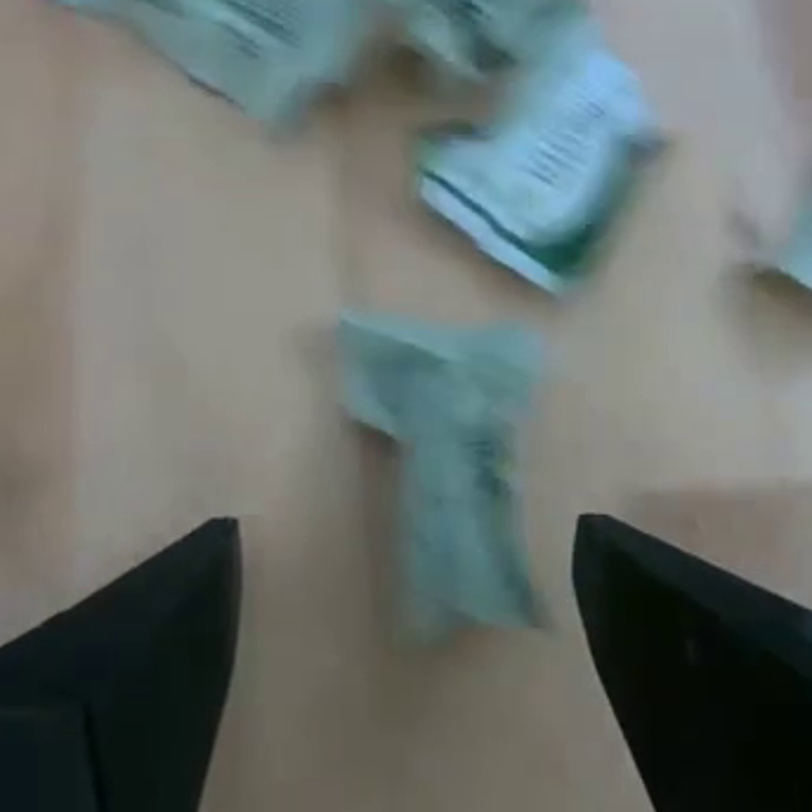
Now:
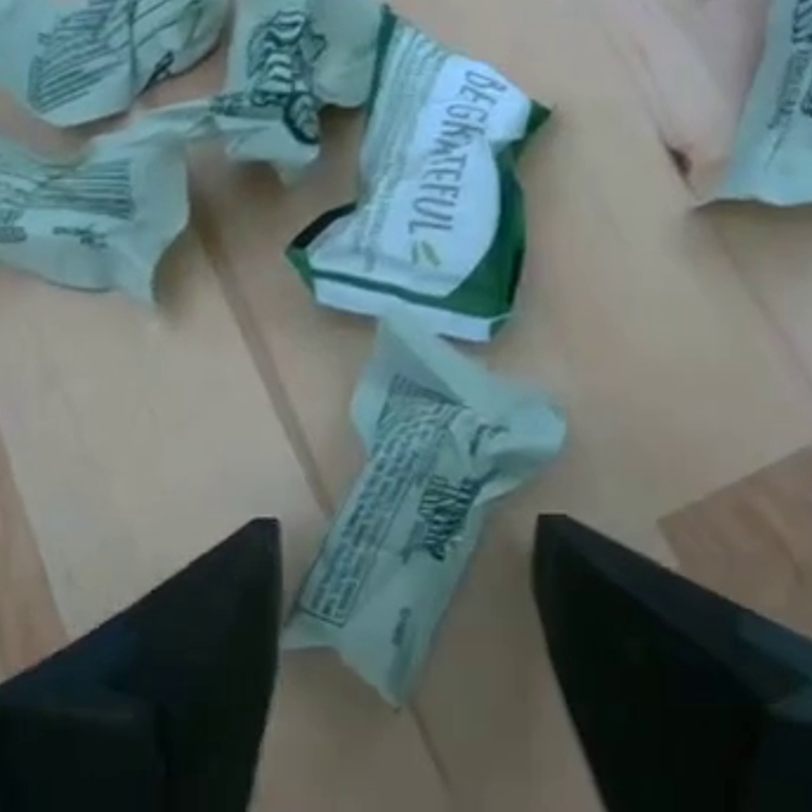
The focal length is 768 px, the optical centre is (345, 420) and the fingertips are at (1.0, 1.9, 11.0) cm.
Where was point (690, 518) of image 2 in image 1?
[638, 509]
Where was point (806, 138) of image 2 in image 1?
out of view
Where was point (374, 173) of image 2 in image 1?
[510, 112]
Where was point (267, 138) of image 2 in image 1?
[446, 36]
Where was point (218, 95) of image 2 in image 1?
out of view
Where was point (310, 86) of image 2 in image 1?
[492, 16]
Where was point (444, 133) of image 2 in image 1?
[584, 110]
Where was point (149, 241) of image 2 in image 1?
[290, 74]
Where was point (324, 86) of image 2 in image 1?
[499, 27]
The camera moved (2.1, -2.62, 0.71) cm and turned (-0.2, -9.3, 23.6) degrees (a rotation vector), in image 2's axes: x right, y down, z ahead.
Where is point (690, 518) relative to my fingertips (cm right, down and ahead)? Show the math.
In image 1: (638, 509)
Lens distortion: small
Corrected for the turn = (638, 509) rotated by (0.2, 9.3, -23.6) degrees = (800, 352)
Shift in y = 352 - 518 = -166 px
Pixels from centre = 352 - 420 = -68 px
Depth = (focal length * move down - pixels from centre * move ahead) / shift = (768 * (-2.62) - (-68) * 0.71) / (-166) = (-2012.16 - (-48.28)) / (-166) = -1963.88 / (-166) = 11.8 cm
Right of the camera = (x - centre x) * depth / focal length = (690 - 345) * 11.8 / 768 = 5.3 cm
Down from the camera = (y - centre y) * depth / focal length = (518 - 420) * 11.8 / 768 = 1.5 cm
Offset = (right, down, depth) - fingertips = (5.3, 1.5, 11.8) - (1.0, 1.9, 11.0) = (4.3, -0.4, 0.8) cm
Between the fingers? maybe
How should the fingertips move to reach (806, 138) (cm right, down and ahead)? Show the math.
In image 1: out of view, so can't triangulate
Estimated depth ~ 11.5 cm
Right of the camera = (x - centre x) * depth / focal length = (806 - 345) * 11.5 / 768 = 6.9 cm
Down from the camera = (y - centre y) * depth / focal length = (138 - 420) * 11.5 / 768 = -4.2 cm
Offset = (right, down, depth) - fingertips = (6.9, -4.2, 11.5) - (1.0, 1.9, 11.0) = (5.9, -6.1, 0.5) cm
Between the fingers? no
